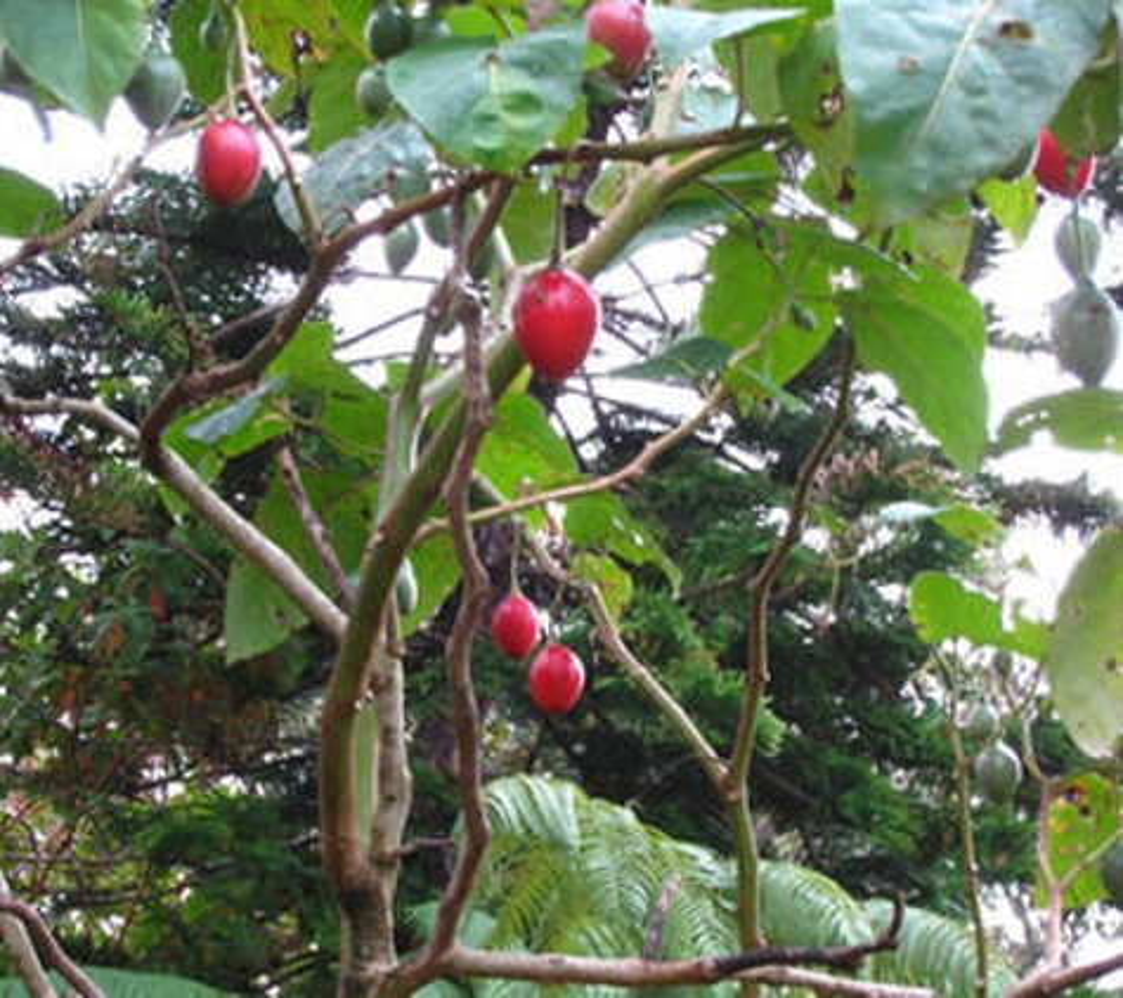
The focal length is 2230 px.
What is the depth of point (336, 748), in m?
1.257
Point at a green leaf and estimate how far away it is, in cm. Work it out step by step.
Location: (927, 353)
Edge pixels: (883, 280), (977, 467)
Size in pixels = sqrt((977 - 883)^2 + (467 - 280)^2) = 209 px
True size ≈ 13.1 cm
Distance = focal length * true size / size in pixels = 2230 * 13.1 / 209 = 139.8 cm
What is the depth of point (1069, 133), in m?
1.153
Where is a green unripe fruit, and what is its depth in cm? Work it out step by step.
Location: (1086, 332)
Edge pixels: (1081, 280), (1088, 384)
Size in pixels = sqrt((1088 - 1081)^2 + (384 - 280)^2) = 104 px
True size ≈ 5.9 cm
Distance = focal length * true size / size in pixels = 2230 * 5.9 / 104 = 126.5 cm
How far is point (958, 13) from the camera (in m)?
0.995
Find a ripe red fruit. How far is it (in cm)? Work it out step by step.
Location: (556, 322)
Edge pixels: (554, 379), (559, 268)
Size in pixels = sqrt((559 - 554)^2 + (379 - 268)^2) = 111 px
True size ≈ 5.9 cm
Distance = focal length * true size / size in pixels = 2230 * 5.9 / 111 = 118.5 cm
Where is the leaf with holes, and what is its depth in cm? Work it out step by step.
Location: (492, 93)
Edge pixels: (400, 102), (580, 83)
Size in pixels = sqrt((580 - 400)^2 + (102 - 83)^2) = 181 px
True size ≈ 8.5 cm
Distance = focal length * true size / size in pixels = 2230 * 8.5 / 181 = 104.7 cm
